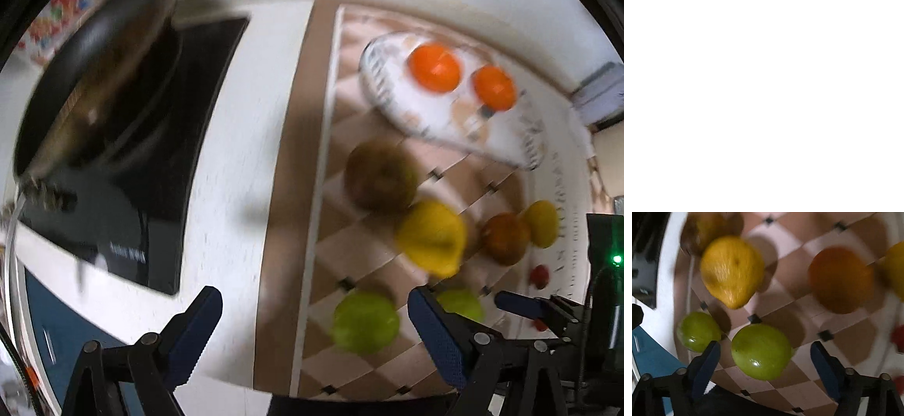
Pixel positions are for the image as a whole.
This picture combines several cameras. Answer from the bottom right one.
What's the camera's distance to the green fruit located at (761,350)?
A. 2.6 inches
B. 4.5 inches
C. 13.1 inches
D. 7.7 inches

B. 4.5 inches

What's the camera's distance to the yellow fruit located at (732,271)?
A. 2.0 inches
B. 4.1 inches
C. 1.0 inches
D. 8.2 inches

B. 4.1 inches

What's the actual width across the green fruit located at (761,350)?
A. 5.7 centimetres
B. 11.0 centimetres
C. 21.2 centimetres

A. 5.7 centimetres

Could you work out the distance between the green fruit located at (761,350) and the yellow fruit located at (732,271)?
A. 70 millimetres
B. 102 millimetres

A. 70 millimetres

